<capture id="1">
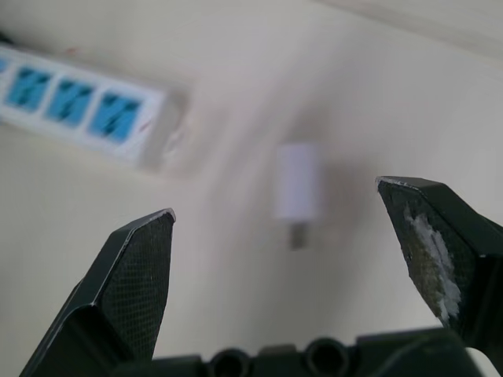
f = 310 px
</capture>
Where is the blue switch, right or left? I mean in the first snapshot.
left
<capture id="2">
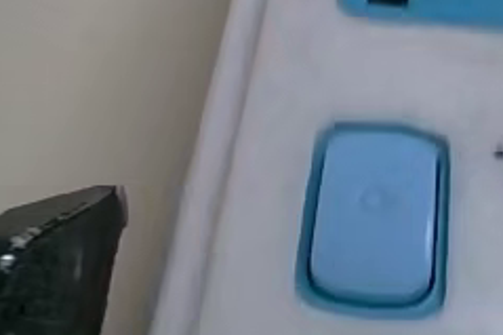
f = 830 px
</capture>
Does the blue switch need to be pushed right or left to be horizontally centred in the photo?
left
